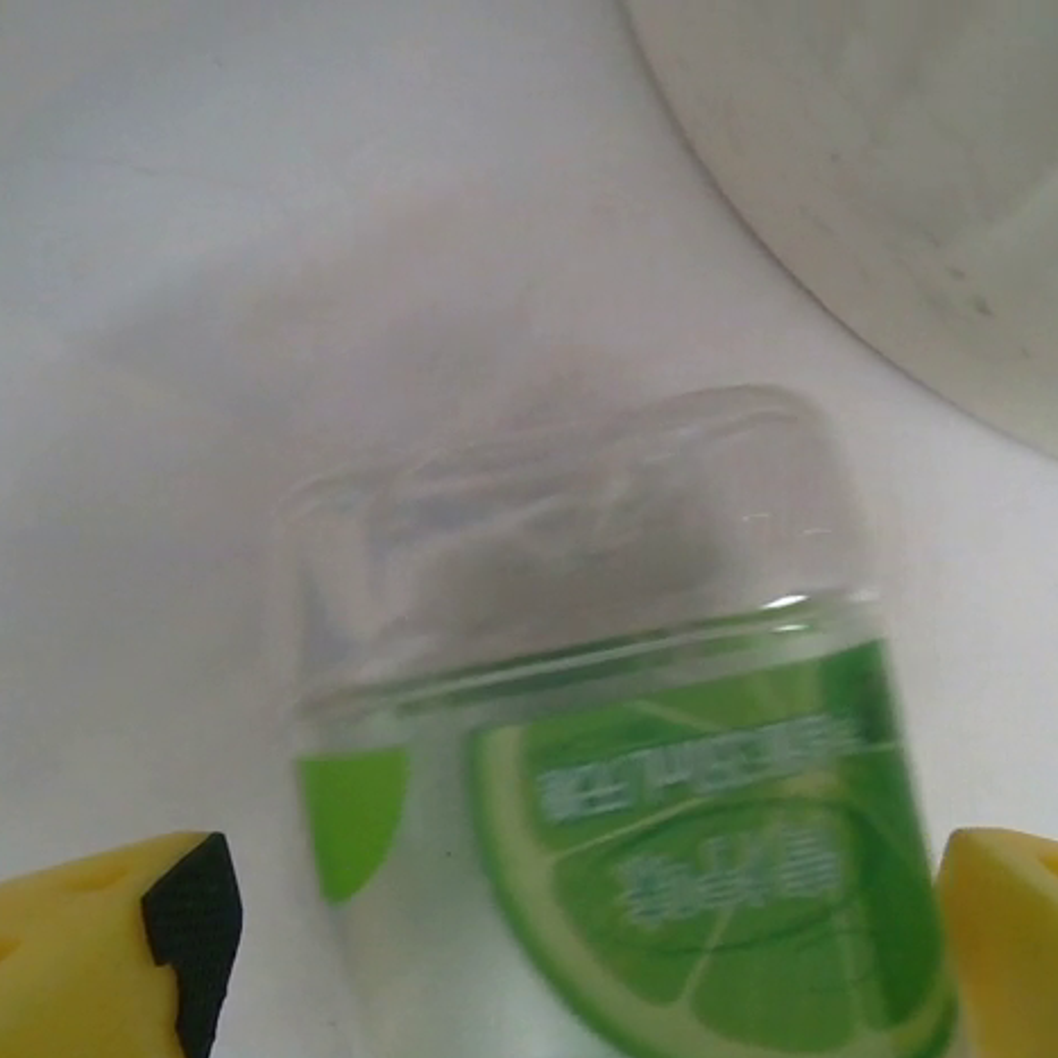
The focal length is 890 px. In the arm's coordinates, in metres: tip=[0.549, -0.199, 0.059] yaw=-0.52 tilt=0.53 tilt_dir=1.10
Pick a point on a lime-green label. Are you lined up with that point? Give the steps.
Lime-green label: at (707, 862)
Going straight down, the gripper lands at: (584, 874)
Gap right in the picture: about 0.011 m
Gap up in the picture: about 0.007 m
Picture right, in the arm's axes = (cos(yaw), sin(yaw)) = (cos(-0.52), sin(-0.52)) = (0.868, -0.497)
Picture up, in the arm's axes = (-sin(yaw), cos(yaw)) = (0.497, 0.868)
Move = gap right * picture right + gap up * picture up = 0.011 * (0.868, -0.497) + 0.007 * (0.497, 0.868) = (0.013, 0.001) m
New position = tip + move = (0.549, -0.199) + (0.013, 0.001) = (0.562, -0.198) m
Distance to move = sqrt(0.013^2 + 0.001^2) = 0.013 m
Lined up (within 0.02 m)? 0.013 < 0.02, so yes
